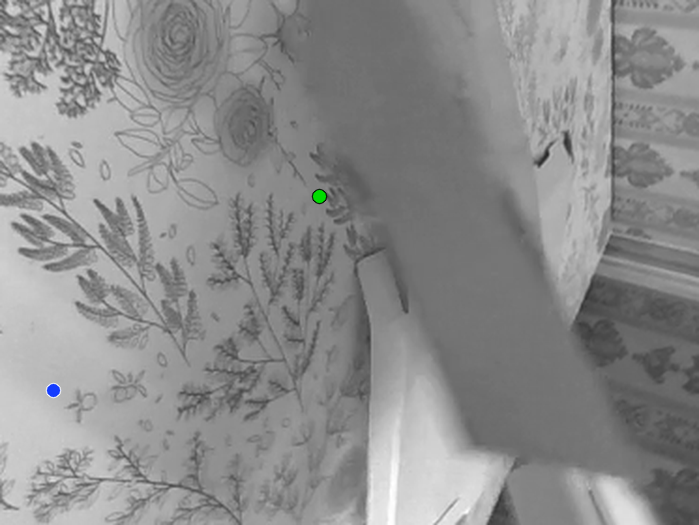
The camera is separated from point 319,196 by 31 cm.
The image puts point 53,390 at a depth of 21 cm.
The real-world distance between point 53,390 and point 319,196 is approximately 14 cm.
